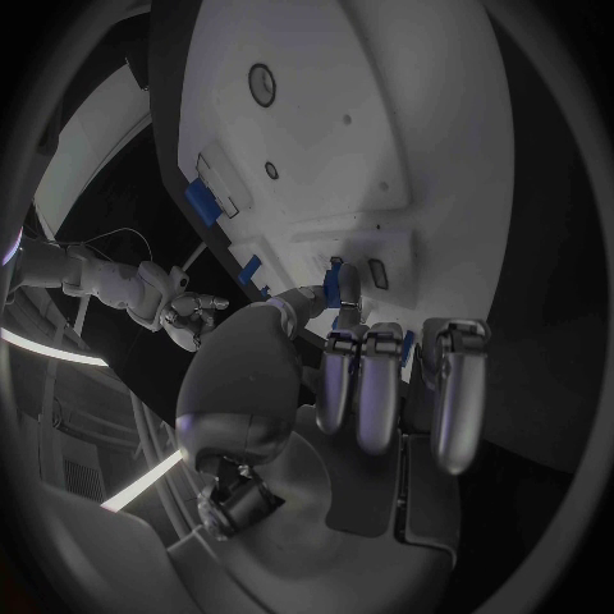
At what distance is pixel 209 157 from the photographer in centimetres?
13.2

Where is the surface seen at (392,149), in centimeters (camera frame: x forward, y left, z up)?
(5.7, -3.4, 5.4)

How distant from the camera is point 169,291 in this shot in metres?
0.303

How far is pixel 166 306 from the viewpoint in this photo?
0.298m

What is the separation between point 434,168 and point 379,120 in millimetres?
29

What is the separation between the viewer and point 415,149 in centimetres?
5.6

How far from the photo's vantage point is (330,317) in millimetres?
263

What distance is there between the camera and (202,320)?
336 mm

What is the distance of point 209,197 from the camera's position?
0.212 meters

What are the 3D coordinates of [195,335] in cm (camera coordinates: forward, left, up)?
(31.3, 23.7, -4.4)

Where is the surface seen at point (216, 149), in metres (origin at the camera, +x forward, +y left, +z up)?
(0.135, 0.095, 0.130)

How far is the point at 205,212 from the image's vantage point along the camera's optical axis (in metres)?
0.216

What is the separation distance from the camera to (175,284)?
315 millimetres
